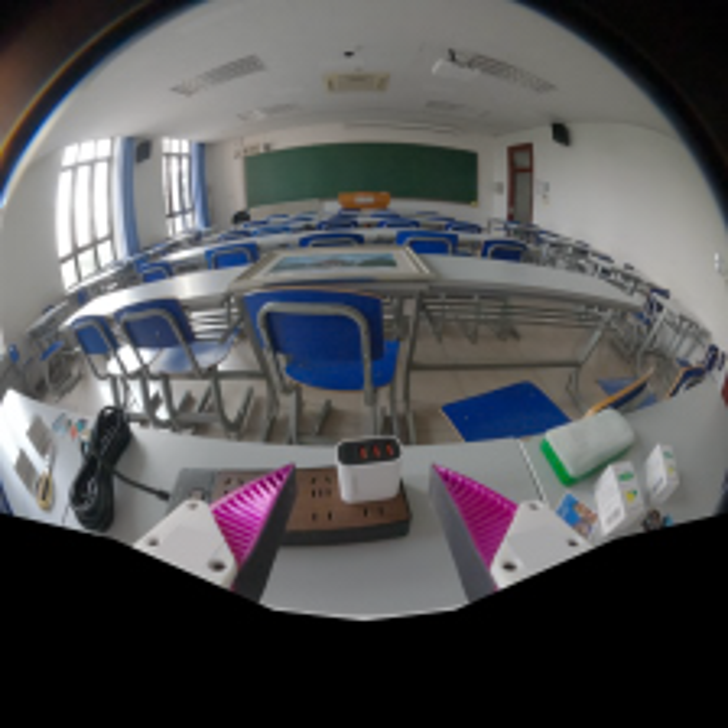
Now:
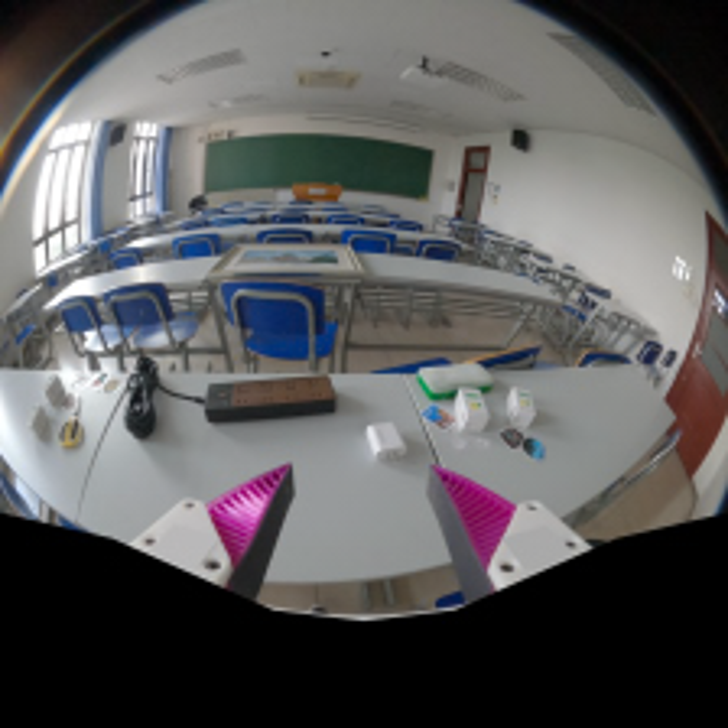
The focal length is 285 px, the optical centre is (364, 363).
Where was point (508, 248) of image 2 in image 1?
[567, 249]
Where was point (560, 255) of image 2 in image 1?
[618, 254]
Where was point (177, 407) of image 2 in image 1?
[145, 494]
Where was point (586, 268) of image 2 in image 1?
[644, 267]
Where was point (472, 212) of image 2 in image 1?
[525, 214]
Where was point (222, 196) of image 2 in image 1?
[266, 209]
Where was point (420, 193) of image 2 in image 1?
[470, 197]
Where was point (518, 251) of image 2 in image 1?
[577, 252]
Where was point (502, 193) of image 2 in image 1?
[551, 192]
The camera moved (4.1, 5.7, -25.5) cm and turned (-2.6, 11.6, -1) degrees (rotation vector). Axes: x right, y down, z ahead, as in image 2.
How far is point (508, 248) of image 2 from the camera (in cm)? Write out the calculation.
Match in image 1: (567, 249)
Lens distortion: too large to triangulate
Depth ≈ 385.5 cm
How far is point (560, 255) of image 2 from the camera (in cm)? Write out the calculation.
Match in image 1: (618, 254)
Lens distortion: too large to triangulate
Depth ≈ 331.5 cm
